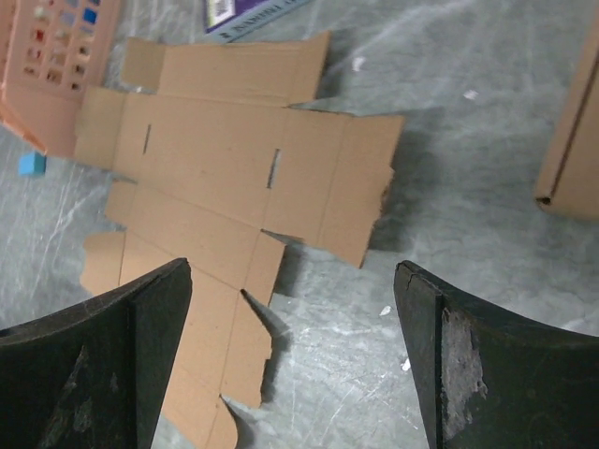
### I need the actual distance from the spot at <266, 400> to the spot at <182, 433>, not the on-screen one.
11.0 centimeters

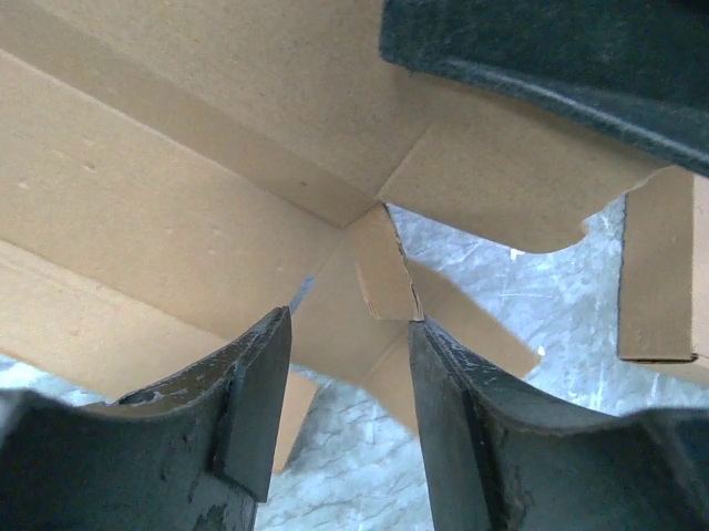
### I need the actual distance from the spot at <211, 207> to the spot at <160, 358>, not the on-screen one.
8.4 centimeters

